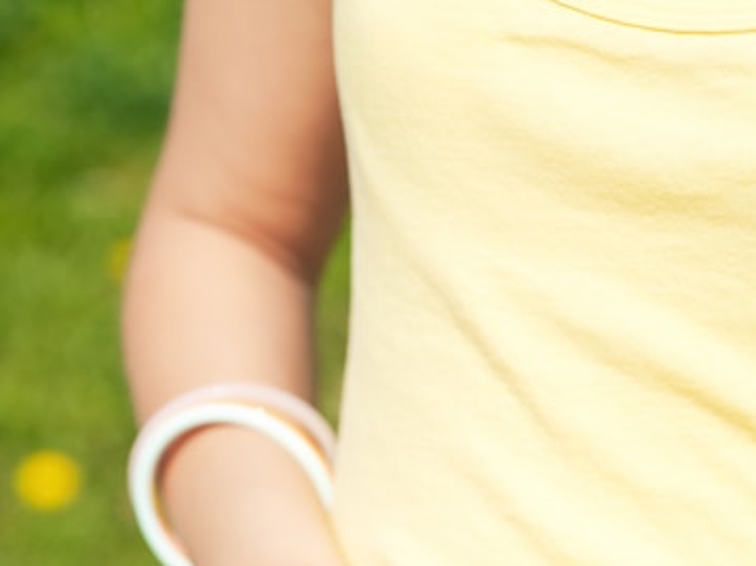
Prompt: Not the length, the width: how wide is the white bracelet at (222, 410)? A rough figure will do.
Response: 76 mm.

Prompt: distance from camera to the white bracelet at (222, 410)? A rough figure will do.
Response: 1170 mm.

